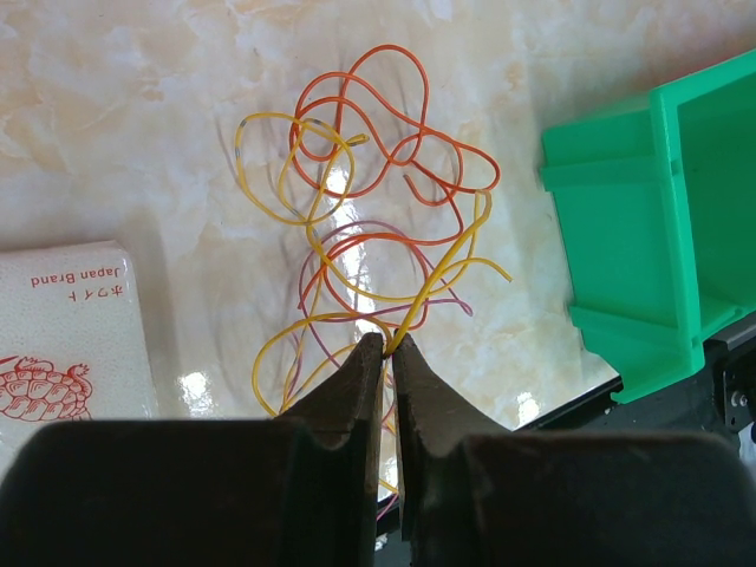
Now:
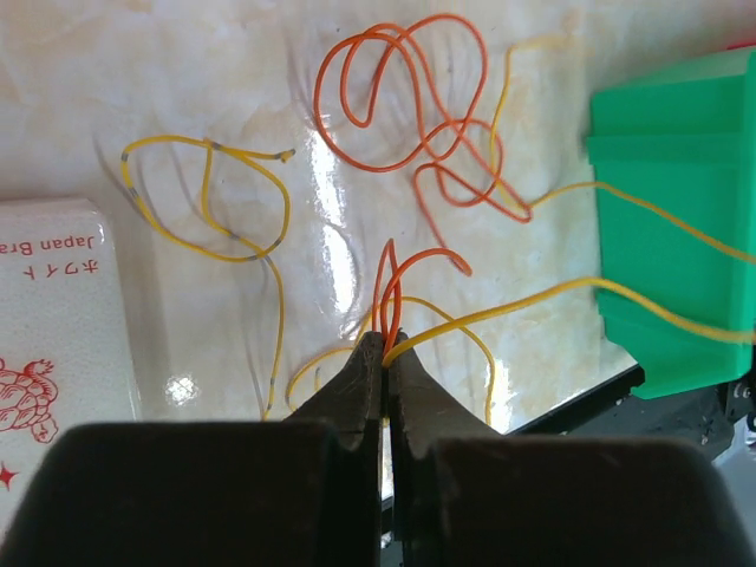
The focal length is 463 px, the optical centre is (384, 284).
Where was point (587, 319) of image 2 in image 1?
[564, 331]
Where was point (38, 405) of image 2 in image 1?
[77, 400]
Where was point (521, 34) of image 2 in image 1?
[470, 88]
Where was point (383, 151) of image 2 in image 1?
[355, 192]
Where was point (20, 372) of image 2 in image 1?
[64, 374]
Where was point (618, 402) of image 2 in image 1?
[606, 411]
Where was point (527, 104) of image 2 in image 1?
[482, 144]
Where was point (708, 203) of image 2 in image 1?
[643, 217]
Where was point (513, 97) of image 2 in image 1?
[468, 139]
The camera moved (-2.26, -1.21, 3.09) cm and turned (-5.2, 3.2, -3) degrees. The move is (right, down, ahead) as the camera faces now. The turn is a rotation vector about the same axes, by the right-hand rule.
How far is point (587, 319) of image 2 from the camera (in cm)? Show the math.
In image 1: (564, 331)
Lens distortion: small
Without the rotation = (564, 331) rotated by (5.2, -3.2, 3) degrees = (532, 297)
Disparity in x = 532 - 587 = -55 px
Pixels from centre = 532 - 384 = 148 px
Depth = (focal length · move right - pixels from centre · move ahead) / disparity = (463 · (-2.26) - 148 · 3.09) / (-55) = (-1046.38 - 457.32) / (-55) = -1503.7 / (-55) = 27.3 cm
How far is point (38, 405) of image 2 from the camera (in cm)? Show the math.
In image 1: (77, 400)
Lens distortion: small
Without the rotation = (77, 400) rotated by (5.2, -3.2, 3) degrees = (39, 343)
Disparity in y = 343 - 405 = -62 px
Pixels from centre = 343 - 284 = 59 px
Depth = (focal length · move down - pixels from centre · move ahead) / disparity = (463 · (-1.21) - 59 · 3.09) / (-62) = (-560.23 - 182.31) / (-62) = -742.54 / (-62) = 12.0 cm
